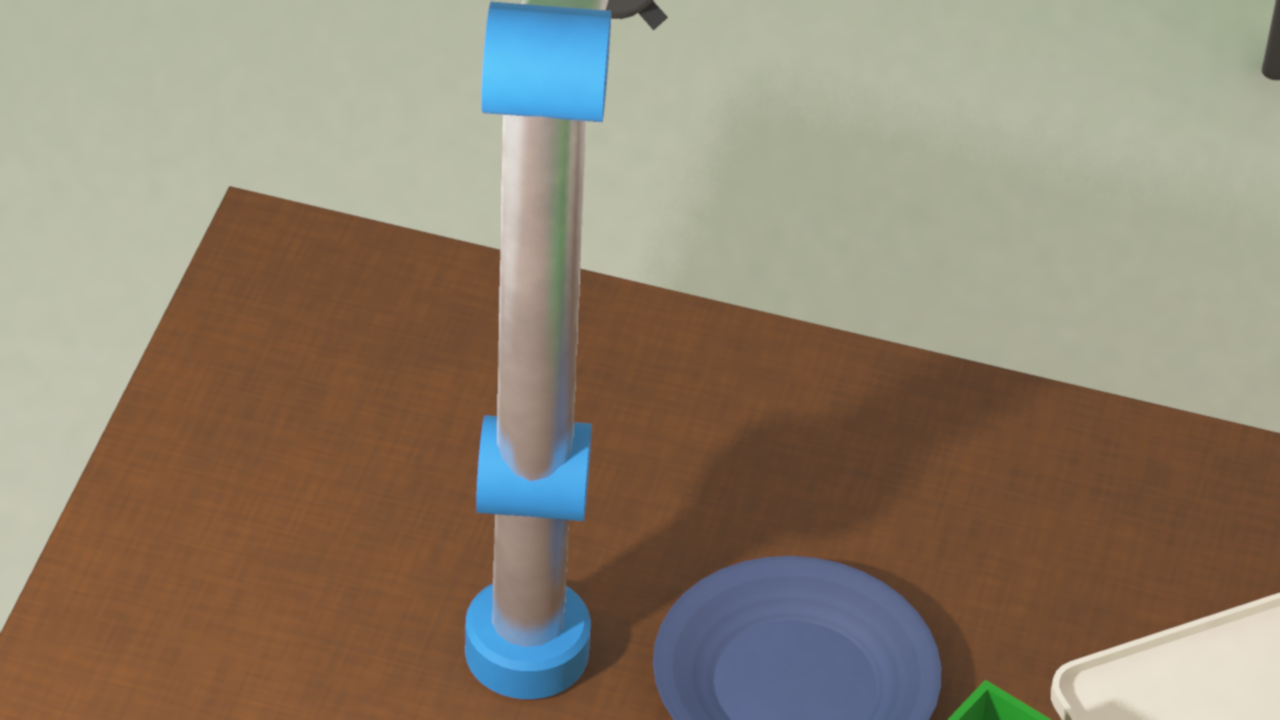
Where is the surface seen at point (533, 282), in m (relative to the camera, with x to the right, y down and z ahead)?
(-0.059, -0.043, 2.364)

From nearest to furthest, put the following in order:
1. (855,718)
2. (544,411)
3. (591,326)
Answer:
(544,411), (855,718), (591,326)

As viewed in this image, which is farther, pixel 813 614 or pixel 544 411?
pixel 813 614

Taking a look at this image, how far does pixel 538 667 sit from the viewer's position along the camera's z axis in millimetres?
2615

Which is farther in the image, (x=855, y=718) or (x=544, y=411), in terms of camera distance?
(x=855, y=718)

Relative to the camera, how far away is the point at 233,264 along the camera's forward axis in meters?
2.887

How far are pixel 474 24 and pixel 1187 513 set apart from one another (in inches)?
67.04

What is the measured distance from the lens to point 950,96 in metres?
4.287

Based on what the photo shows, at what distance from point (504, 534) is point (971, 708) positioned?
29.8 cm

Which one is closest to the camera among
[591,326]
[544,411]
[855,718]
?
[544,411]

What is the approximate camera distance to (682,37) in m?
4.330

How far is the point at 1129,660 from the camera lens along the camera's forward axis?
8.787ft

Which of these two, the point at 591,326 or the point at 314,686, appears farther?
the point at 591,326

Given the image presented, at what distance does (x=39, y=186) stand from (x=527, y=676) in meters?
1.647

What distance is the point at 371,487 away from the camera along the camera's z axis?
275.4 centimetres

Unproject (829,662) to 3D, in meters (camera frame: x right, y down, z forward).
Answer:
(0.118, 0.189, 2.665)

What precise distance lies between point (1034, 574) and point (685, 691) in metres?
0.253

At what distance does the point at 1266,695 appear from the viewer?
8.739 feet

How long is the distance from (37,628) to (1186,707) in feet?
2.349

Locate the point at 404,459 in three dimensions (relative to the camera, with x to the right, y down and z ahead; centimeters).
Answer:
(-15.3, 6.5, 277.2)

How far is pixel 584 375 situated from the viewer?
283.0cm

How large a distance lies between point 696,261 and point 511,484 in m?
1.614

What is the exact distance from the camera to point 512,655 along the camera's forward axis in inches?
103.05
